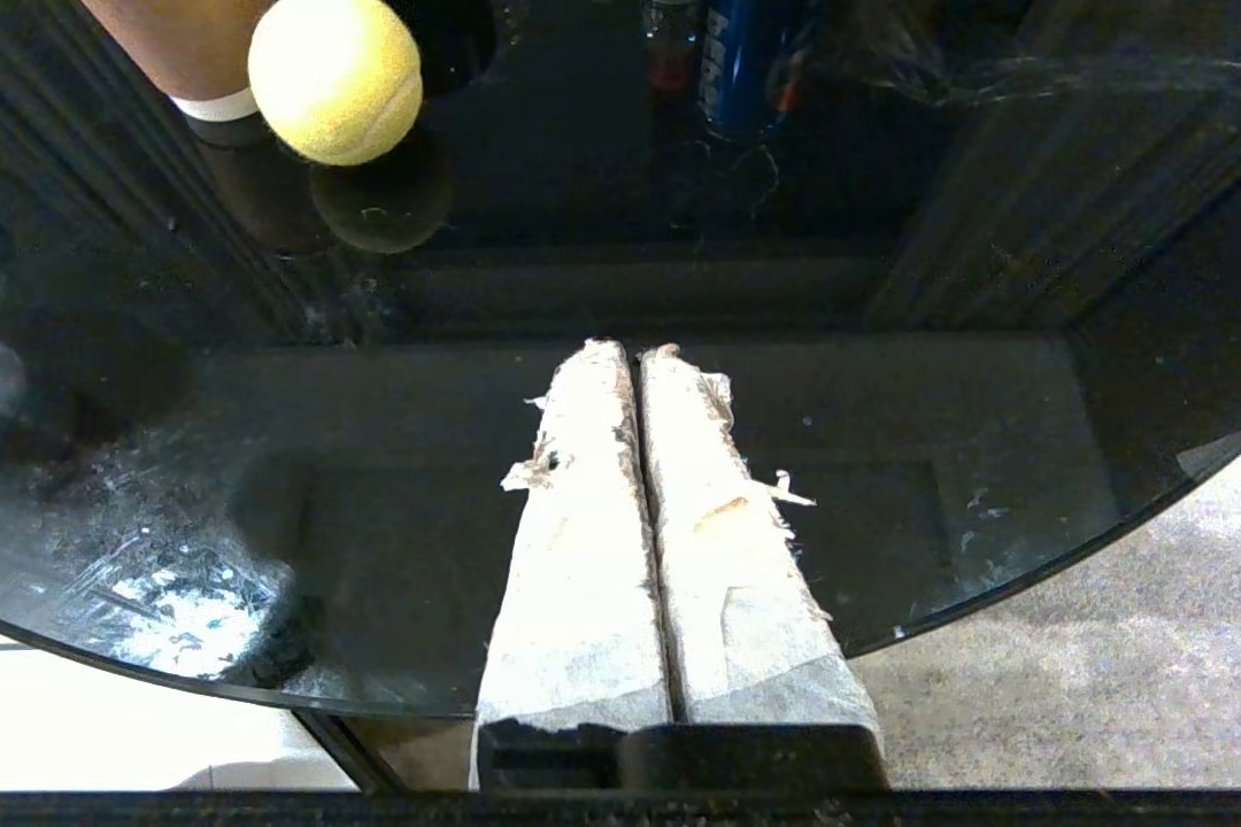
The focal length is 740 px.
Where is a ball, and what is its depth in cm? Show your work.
Position in the image: (336, 76)
Endpoints: (251, 83), (422, 83)
Size in the image = 422 - 251 = 171 px
Real size ≈ 6.4 cm
Depth = focal length × real size / size in the image = 740 × 6.4 / 171 = 27.7 cm
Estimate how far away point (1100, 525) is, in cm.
23.9
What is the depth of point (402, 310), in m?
0.285
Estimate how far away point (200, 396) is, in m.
0.278
